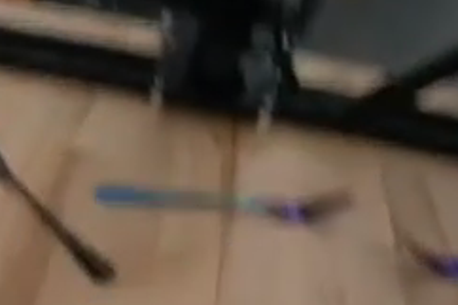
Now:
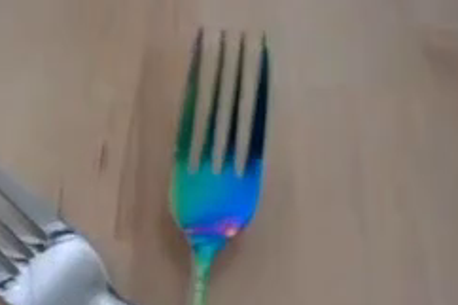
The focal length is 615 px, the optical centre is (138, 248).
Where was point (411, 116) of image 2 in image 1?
out of view
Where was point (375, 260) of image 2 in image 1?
out of view
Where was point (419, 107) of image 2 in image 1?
out of view
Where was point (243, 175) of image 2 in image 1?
out of view
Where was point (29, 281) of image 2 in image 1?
out of view
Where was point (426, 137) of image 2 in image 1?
out of view
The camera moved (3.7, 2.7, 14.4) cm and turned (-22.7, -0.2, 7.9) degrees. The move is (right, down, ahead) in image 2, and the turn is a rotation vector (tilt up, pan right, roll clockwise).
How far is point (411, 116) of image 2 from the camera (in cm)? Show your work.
Same point in image 1: out of view, so can't triangulate
Depth by eye ≈ 19.3 cm
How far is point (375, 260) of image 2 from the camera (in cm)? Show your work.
Same point in image 1: out of view, so can't triangulate
Depth by eye ≈ 16.9 cm
